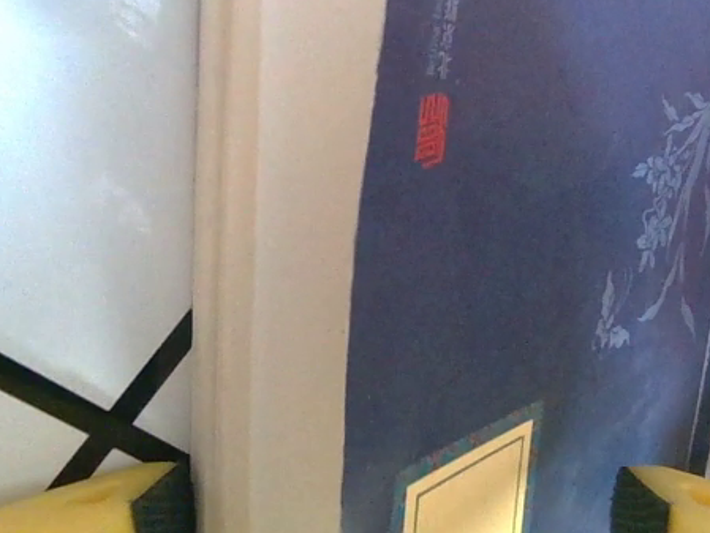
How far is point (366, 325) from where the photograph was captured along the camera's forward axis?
9.4 cm

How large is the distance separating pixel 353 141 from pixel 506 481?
72mm

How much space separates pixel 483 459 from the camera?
113 millimetres

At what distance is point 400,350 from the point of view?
98 mm

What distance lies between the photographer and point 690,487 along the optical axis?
3.13 inches

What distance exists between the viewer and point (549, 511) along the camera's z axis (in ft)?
0.421

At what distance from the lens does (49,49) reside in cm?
7.6

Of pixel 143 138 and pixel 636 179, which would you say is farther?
pixel 636 179

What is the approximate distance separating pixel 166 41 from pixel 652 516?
0.088 metres

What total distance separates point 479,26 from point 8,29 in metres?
0.065

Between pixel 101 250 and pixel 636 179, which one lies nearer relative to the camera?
pixel 101 250

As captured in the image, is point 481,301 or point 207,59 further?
point 481,301

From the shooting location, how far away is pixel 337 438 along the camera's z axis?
0.094 meters

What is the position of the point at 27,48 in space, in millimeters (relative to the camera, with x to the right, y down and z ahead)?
(-38, -25, 74)

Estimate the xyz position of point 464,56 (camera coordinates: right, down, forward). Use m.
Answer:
(0.017, -0.033, 0.097)

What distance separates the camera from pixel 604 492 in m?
0.141

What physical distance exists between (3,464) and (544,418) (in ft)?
0.303

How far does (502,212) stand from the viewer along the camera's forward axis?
10.7 cm

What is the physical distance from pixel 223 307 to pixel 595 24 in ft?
0.276

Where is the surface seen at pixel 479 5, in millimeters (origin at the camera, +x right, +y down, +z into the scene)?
(20, -41, 97)
